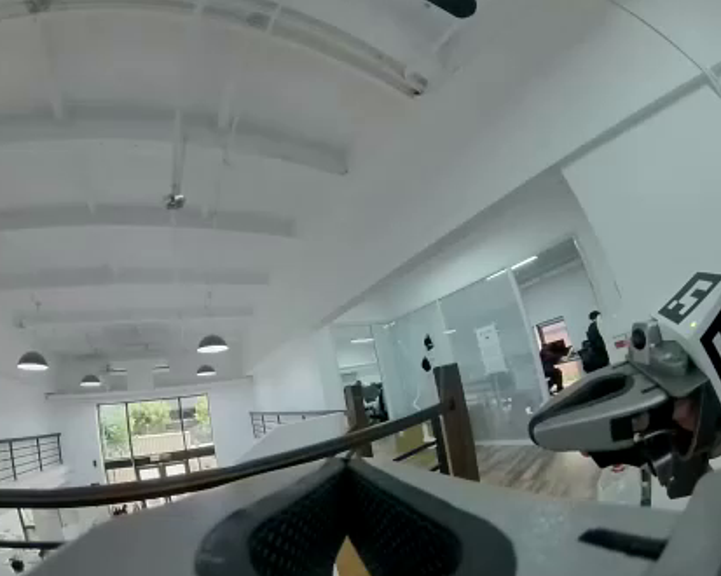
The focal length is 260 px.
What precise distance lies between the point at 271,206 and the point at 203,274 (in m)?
2.098

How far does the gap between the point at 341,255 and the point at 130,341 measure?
243.73 inches

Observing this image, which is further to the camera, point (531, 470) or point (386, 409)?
point (386, 409)

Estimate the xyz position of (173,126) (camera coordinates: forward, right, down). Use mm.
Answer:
(2067, -1751, -1646)

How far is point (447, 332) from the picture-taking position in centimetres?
436.1

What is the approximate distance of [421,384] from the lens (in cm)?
468.3

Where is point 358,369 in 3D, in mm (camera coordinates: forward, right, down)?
(5031, -23, 1601)

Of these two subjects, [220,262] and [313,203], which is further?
[220,262]

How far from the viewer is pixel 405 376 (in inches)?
196.53

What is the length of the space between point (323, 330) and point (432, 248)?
2.692m

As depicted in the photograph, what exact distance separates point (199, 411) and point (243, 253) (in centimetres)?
464.8

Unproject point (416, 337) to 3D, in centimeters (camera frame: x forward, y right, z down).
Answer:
(486.7, 106.1, 92.2)

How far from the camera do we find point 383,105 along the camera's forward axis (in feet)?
8.367

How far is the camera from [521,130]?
1579mm

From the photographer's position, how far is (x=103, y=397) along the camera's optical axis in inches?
180.43

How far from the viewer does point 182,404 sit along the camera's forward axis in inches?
223.19

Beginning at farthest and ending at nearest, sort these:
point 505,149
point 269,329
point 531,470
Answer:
point 269,329 → point 531,470 → point 505,149

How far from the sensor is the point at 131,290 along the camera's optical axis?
4011 millimetres

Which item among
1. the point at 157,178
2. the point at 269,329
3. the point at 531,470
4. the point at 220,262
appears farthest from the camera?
the point at 269,329

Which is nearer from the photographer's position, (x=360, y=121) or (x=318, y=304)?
(x=360, y=121)

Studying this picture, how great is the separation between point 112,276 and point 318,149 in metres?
4.098

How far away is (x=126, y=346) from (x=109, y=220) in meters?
4.537

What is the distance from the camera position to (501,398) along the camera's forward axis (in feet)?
11.478
